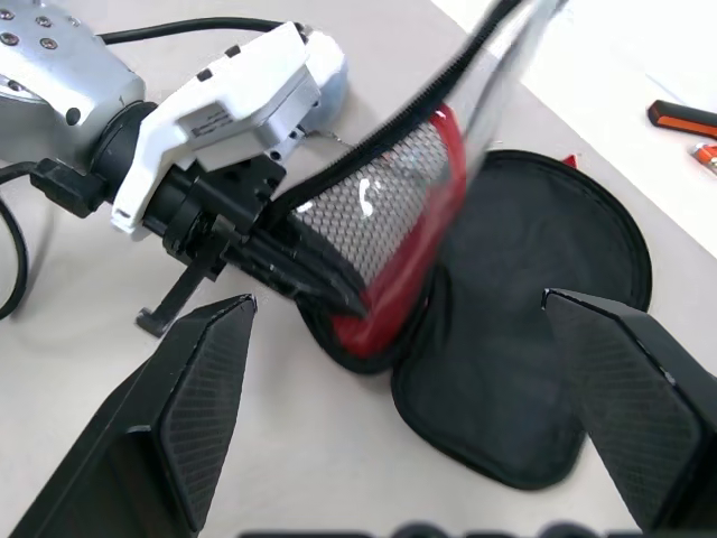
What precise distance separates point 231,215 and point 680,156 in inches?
19.33

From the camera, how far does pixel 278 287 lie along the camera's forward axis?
0.20 m

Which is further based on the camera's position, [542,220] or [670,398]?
[542,220]

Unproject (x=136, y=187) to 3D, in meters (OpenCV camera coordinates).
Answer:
(-0.083, -0.031, 0.171)

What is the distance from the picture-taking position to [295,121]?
16.5cm

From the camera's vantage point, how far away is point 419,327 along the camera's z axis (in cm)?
28.1

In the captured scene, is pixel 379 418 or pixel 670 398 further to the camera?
pixel 379 418

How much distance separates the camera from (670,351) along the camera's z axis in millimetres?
69

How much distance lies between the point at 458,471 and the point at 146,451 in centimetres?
23.7

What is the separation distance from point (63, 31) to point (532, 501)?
0.33 meters

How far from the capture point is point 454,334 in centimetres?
28.5

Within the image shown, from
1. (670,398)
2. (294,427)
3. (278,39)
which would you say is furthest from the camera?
(294,427)

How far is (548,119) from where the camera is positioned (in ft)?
1.38

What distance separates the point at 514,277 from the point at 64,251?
305mm

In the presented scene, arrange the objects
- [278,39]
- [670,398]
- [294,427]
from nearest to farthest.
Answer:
[670,398] → [278,39] → [294,427]

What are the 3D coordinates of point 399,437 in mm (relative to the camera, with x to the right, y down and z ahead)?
(29, 102, 261)

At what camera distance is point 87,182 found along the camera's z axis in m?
0.18

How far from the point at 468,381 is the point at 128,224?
0.682ft

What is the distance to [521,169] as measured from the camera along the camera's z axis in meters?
0.36

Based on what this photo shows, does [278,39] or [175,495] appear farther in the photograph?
[278,39]

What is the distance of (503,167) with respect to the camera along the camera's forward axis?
358 millimetres

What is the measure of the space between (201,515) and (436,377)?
0.703 ft

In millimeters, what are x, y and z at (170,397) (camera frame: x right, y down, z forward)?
(-26, 19, 64)
